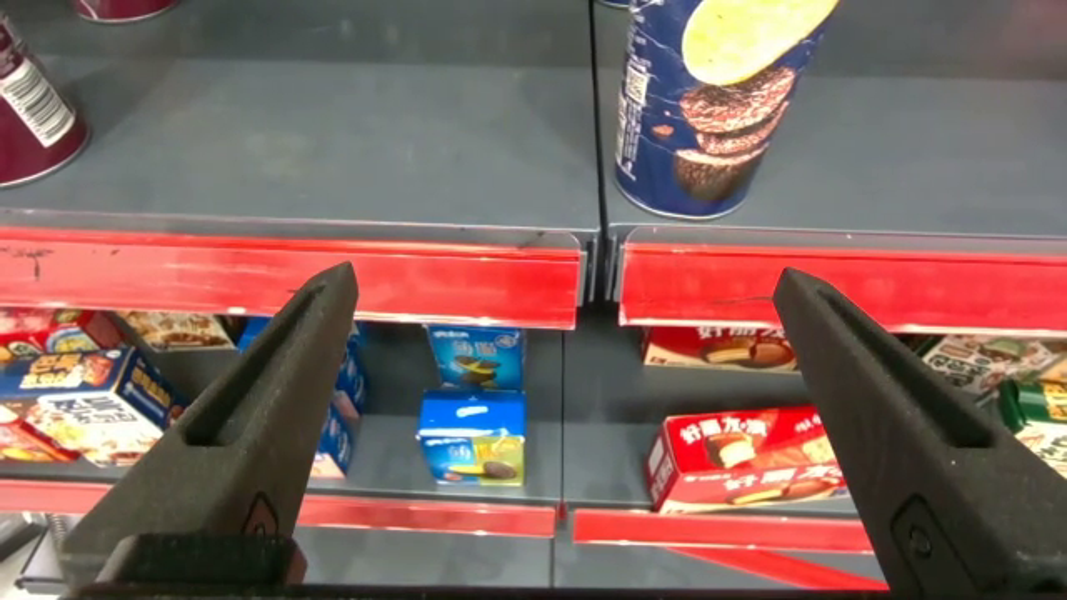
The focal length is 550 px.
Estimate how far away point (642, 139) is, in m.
0.25
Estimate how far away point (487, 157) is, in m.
0.30
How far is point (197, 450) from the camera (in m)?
0.07
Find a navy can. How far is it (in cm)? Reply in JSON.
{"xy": [717, 50], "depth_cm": 20.6}
